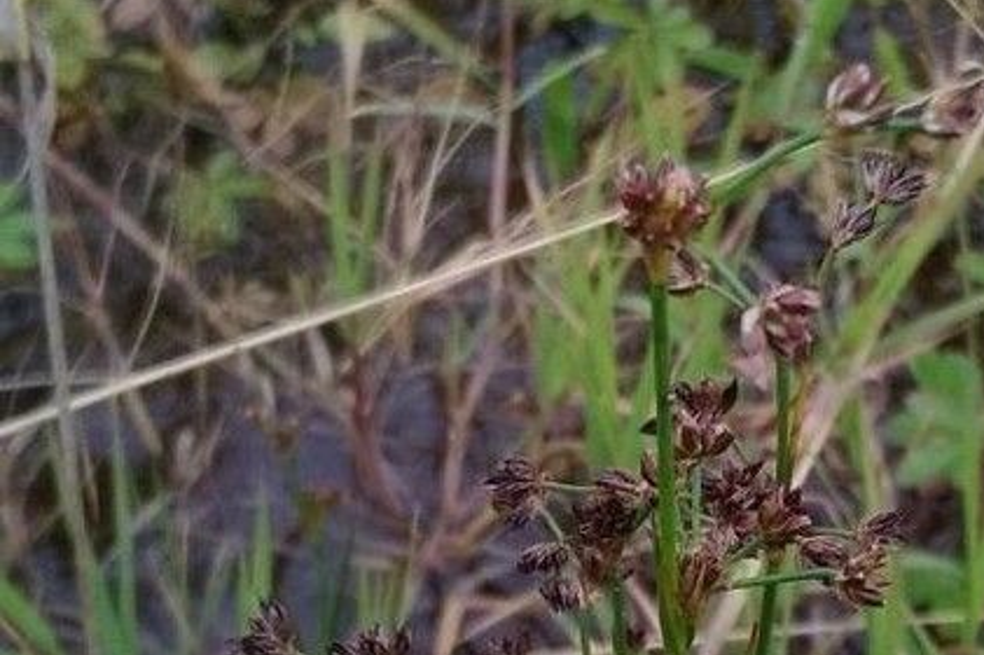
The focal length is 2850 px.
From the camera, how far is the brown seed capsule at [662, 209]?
10.9 inches
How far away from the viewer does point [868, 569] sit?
12.2 inches
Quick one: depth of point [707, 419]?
12.3 inches
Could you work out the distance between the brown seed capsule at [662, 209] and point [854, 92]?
1.4 inches
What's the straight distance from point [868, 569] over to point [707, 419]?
0.9 inches
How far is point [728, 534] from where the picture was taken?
12.2 inches
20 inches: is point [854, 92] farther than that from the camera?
no
